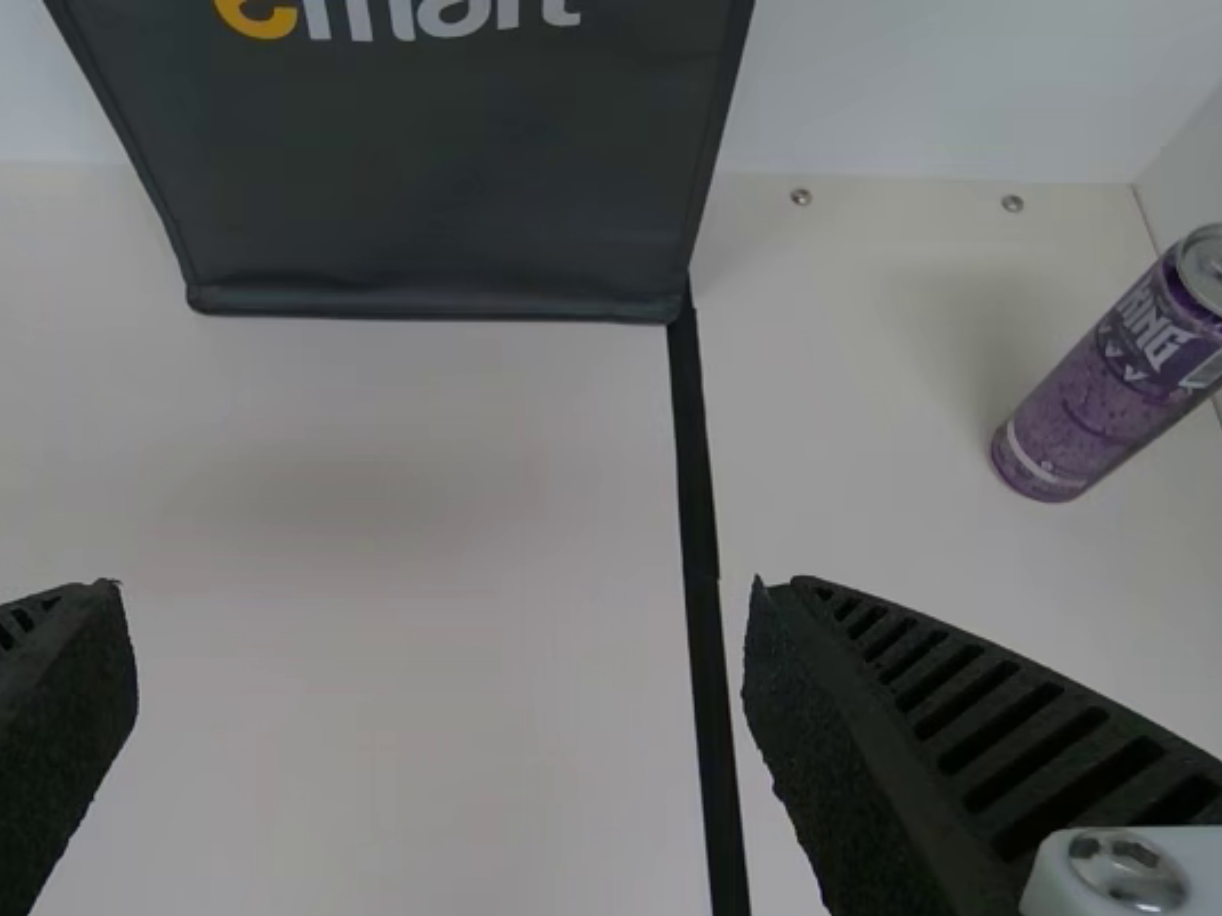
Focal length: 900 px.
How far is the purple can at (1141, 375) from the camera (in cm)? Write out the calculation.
Actual size ≈ 5.6 cm
Edges: (1095, 328), (1182, 416)
Size in the image = sqrt((1182 - 1095)^2 + (416 - 328)^2) = 124 px
Depth = focal length * actual size / size in the image = 900 * 5.6 / 124 = 40.6 cm
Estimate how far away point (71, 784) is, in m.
0.10
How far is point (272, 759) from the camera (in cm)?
42.9
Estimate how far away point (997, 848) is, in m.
0.07
